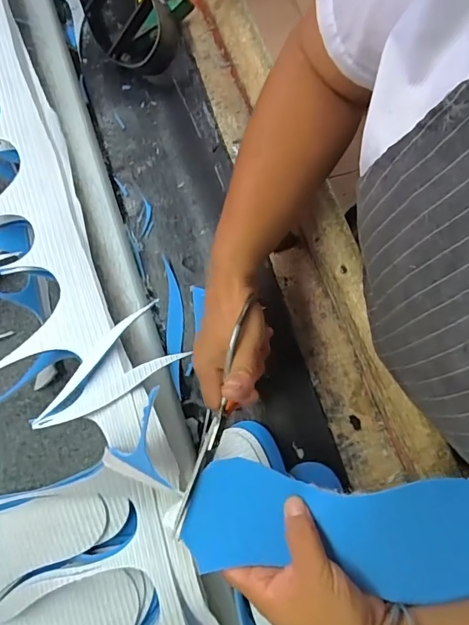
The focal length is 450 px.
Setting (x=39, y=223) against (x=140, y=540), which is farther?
(x=39, y=223)

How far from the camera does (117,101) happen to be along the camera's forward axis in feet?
1.800

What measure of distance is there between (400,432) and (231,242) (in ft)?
0.782

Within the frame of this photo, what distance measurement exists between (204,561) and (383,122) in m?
0.322

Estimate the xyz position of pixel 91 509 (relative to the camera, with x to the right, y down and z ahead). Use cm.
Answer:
(-13.1, 18.2, 42.3)

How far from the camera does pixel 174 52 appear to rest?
0.526 meters

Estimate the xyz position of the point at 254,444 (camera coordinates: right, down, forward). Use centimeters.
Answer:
(2.1, 13.7, 46.8)

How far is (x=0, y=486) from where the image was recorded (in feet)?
1.520

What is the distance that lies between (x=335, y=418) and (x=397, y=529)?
0.139 meters

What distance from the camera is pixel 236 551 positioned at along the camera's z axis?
1.098 ft

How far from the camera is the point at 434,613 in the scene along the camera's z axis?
12.35 inches

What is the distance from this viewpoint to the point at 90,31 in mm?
567

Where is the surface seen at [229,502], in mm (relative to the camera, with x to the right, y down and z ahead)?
(-4, 145, 347)

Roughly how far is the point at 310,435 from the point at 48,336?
275 mm

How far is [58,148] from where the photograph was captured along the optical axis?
0.502 meters

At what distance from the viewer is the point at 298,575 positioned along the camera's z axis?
0.311 meters

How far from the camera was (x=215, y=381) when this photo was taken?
1.255ft

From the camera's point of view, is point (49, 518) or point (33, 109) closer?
point (49, 518)

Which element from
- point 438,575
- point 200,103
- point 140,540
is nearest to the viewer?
point 438,575

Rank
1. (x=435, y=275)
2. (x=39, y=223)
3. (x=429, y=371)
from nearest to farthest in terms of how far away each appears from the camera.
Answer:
(x=435, y=275)
(x=429, y=371)
(x=39, y=223)

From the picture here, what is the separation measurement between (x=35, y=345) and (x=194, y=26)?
0.421m

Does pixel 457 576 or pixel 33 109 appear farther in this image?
pixel 33 109

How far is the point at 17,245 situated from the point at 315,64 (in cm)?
35.0
